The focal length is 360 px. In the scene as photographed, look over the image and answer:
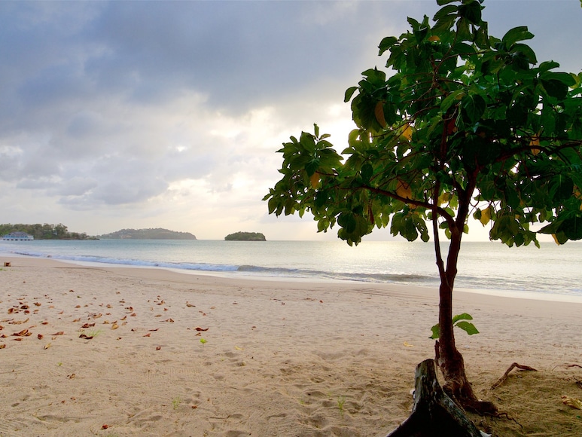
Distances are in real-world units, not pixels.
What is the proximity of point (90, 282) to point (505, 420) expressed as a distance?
508 inches

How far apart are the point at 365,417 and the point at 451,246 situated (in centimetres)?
148

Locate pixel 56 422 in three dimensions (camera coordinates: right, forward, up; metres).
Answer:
(-1.75, 2.55, -1.51)

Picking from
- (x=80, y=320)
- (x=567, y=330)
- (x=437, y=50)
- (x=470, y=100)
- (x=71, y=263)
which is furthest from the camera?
(x=71, y=263)

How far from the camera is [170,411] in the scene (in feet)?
9.32

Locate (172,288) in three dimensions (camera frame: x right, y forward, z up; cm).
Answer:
(-397, 1159, -233)

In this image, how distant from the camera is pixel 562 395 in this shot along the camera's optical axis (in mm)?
3003

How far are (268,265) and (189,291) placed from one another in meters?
18.7

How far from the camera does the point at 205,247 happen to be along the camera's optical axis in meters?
76.1

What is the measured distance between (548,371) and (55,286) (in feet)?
37.8

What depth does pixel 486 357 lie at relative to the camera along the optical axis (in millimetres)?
4738

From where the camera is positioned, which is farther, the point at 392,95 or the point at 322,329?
the point at 322,329

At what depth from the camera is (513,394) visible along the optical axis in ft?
10.1

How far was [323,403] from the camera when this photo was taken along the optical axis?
120 inches

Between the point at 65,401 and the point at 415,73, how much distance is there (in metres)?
3.53

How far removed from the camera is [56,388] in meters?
3.09

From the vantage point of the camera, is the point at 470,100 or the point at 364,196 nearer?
the point at 470,100

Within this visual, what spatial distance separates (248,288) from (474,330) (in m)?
10.7

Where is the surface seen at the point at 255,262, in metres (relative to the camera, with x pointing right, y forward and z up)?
(-3.57, 34.91, -4.34)

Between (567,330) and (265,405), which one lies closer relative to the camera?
(265,405)

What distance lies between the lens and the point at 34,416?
259cm

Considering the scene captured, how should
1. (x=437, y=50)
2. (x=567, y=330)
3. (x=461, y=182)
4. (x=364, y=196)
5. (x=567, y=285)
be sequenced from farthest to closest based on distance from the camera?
1. (x=567, y=285)
2. (x=567, y=330)
3. (x=461, y=182)
4. (x=364, y=196)
5. (x=437, y=50)

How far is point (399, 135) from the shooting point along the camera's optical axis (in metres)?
2.30
